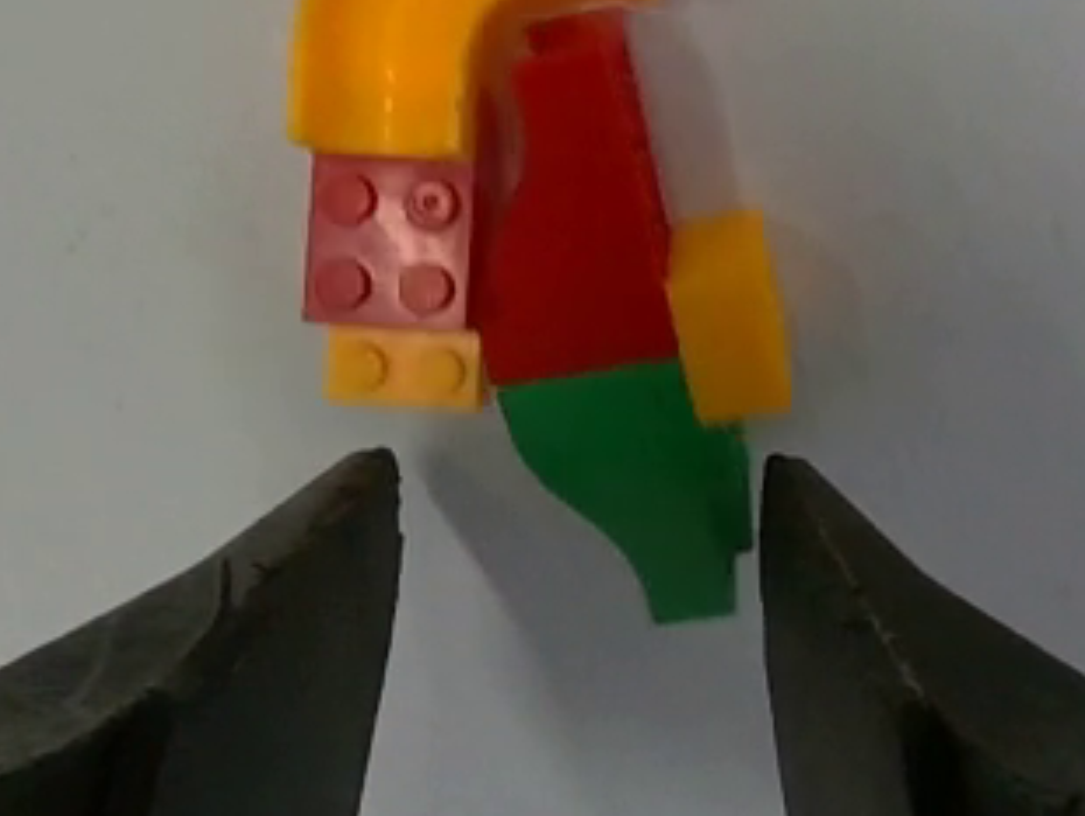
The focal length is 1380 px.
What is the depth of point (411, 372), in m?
0.14
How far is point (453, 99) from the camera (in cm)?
12.5
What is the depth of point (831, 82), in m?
0.14
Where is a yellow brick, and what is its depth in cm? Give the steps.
Position in the image: (722, 288)
Edge pixels: (708, 219), (748, 418)
Size in the image = sqrt((748 - 708)**2 + (418 - 219)**2) = 203 px
Real size ~ 2.0 cm
Distance from the camera = focal length * real size / size in the image = 1380 * 2.0 / 203 = 13.6 cm
